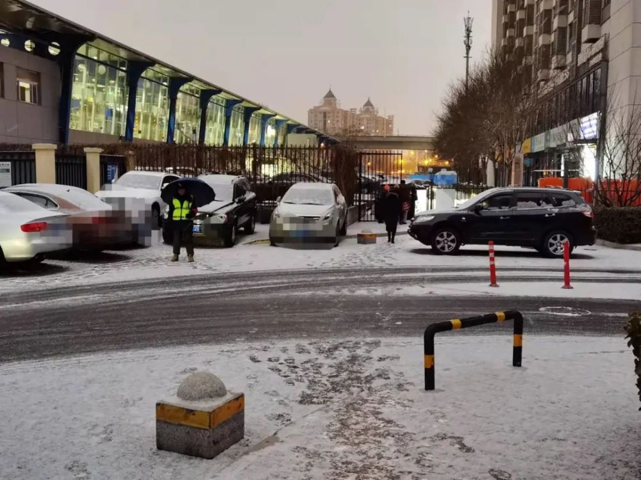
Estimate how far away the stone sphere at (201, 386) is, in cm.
487.5
